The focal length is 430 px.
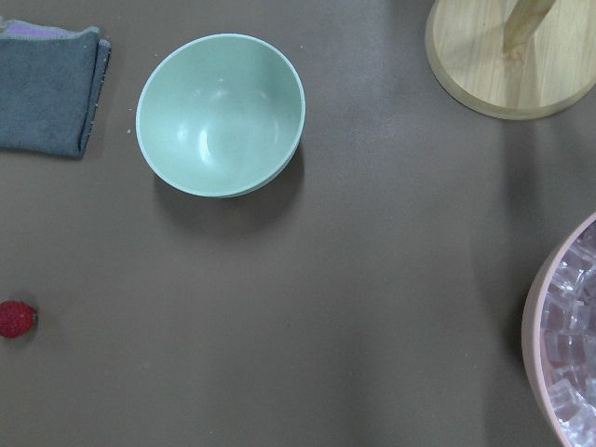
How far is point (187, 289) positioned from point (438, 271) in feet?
0.69

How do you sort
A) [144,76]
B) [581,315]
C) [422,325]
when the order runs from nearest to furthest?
[581,315]
[422,325]
[144,76]

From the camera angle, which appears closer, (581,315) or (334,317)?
(581,315)

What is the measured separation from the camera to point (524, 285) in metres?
0.34

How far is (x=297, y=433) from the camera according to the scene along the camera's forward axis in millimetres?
336

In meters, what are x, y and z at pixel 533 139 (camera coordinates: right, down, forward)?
(0.194, -0.069, 0.356)

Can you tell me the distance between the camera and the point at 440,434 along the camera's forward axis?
1.064 feet

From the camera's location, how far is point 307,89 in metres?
0.39

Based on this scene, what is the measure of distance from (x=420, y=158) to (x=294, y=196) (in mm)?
111

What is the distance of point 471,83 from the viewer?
0.36 metres

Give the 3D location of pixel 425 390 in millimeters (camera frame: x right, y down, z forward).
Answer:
(97, 130, 331)

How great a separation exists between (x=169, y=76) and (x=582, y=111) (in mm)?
343

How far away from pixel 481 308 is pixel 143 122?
30.4 centimetres

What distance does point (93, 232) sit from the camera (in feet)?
1.27

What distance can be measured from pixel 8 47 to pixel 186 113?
21.1 cm

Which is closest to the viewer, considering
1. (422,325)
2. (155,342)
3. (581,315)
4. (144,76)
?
(581,315)

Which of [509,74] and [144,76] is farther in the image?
[144,76]

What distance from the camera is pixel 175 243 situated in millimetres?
376

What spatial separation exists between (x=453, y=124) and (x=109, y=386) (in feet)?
1.20

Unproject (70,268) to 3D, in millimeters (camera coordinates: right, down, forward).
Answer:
(-204, 42, 384)

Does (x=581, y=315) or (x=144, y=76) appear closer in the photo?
(x=581, y=315)

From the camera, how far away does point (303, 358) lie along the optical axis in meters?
0.35

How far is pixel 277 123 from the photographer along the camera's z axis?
1.212ft
